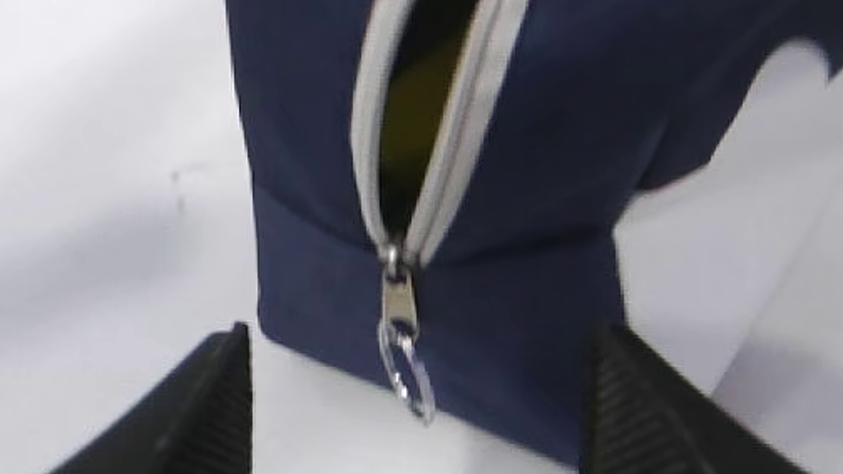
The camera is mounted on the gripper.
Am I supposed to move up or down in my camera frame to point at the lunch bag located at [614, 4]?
Up
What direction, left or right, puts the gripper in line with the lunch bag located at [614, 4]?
Right
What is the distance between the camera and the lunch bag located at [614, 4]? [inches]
5.9 in
